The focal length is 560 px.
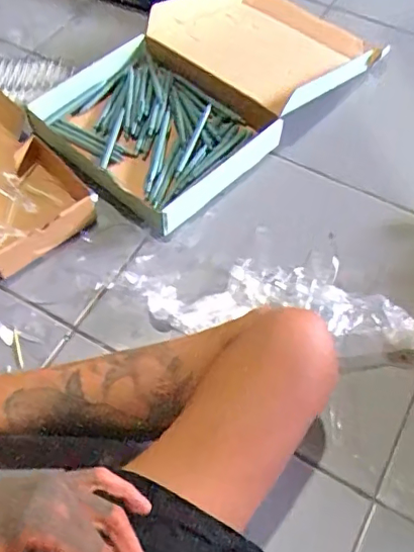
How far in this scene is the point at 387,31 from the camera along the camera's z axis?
3.310ft

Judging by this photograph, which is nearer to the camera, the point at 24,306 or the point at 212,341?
the point at 212,341

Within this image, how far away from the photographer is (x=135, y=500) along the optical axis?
387mm

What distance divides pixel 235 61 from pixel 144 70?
152 mm

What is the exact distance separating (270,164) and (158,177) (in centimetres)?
16.5

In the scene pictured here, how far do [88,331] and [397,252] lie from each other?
44.8cm

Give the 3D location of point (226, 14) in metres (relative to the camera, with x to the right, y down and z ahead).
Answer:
(0.034, -0.456, 0.986)

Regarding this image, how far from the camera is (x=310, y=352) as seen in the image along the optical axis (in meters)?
0.52

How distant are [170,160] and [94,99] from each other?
197 millimetres

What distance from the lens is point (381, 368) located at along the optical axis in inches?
27.09

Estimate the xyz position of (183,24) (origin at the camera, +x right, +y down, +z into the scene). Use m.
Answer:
(-0.038, -0.406, 0.913)

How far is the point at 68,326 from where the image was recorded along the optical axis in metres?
0.70

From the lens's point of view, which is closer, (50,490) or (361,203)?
(50,490)

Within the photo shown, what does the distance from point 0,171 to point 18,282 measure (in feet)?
0.59

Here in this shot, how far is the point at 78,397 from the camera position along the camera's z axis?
558mm

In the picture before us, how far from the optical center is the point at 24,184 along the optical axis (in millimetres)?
799

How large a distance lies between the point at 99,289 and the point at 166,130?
0.28m

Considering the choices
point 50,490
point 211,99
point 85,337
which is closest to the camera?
point 50,490

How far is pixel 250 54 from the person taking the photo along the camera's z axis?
2.767ft

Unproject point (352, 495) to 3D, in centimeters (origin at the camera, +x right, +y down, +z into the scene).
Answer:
(15.7, 23.7, 60.5)

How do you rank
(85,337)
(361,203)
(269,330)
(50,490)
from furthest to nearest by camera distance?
(361,203), (85,337), (269,330), (50,490)

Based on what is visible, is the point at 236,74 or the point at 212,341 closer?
the point at 212,341

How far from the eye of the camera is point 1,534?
30.7 centimetres
